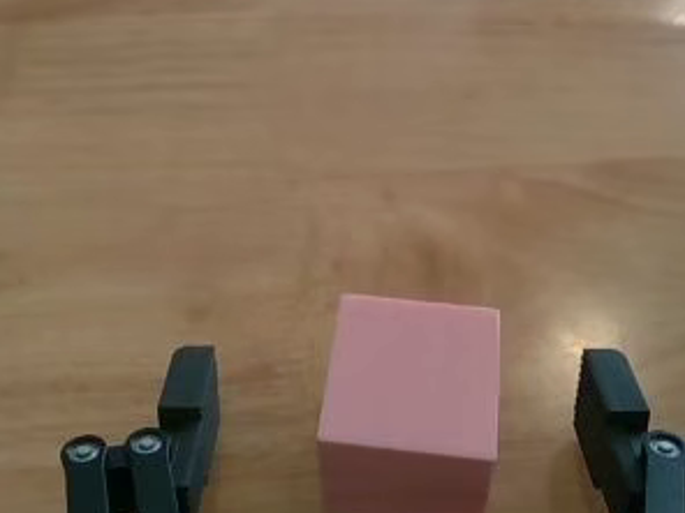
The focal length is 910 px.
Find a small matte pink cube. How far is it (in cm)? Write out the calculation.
Location: (406, 437)
Edges: (323, 405), (496, 422)
Apparent size = sqrt((496 - 323)^2 + (422 - 405)^2) = 174 px
True size: about 2.9 cm
Depth = focal length * true size / apparent size = 910 * 2.9 / 174 = 15.2 cm
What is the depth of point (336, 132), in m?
0.247
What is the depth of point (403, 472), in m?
0.154
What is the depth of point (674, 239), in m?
0.218
